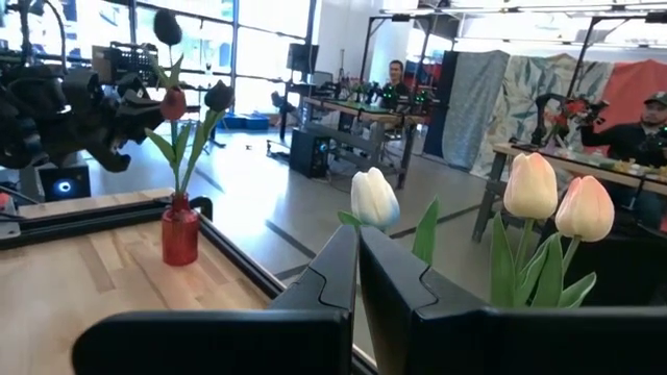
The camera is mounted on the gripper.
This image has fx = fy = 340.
Which is at less depth: the white tulip seen at (x=376, y=209) or the red vase? Reply in plain English.
The white tulip.
Need to know how long the red vase is before moving on. Reply in plain English.
Roughly 126mm.
How wide does the hand have to open to take the red vase? Reply in plain English.
About 57mm.
What's the camera depth reading for the dark tulip seen at (x=219, y=98)? Reply in plain English.
The depth is 497mm.
I'm curious how long the peach tulip seen at (x=532, y=191) is. Reply in plain English.
That's around 46mm.
